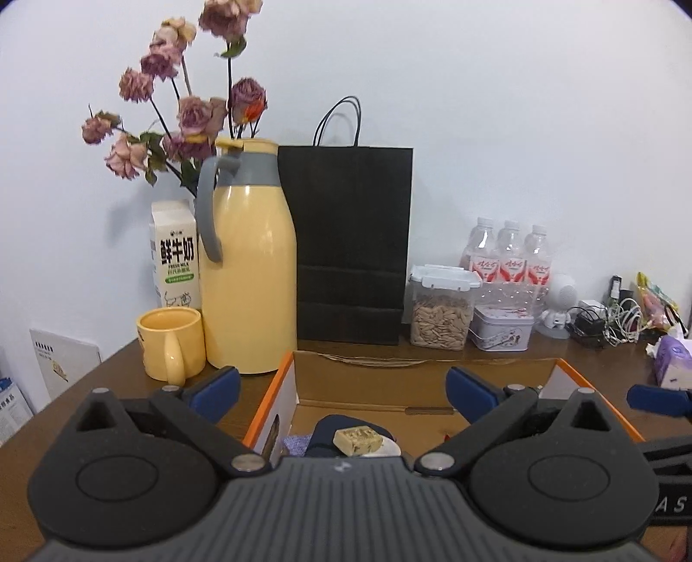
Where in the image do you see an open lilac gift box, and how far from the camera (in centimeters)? I'd need a view that shows the open lilac gift box, and this one doesn't.
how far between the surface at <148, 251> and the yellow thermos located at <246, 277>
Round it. I'd say 43 centimeters.
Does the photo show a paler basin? Nope.
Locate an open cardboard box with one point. <426, 378>
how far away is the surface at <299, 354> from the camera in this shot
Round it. Roughly 34 centimeters.
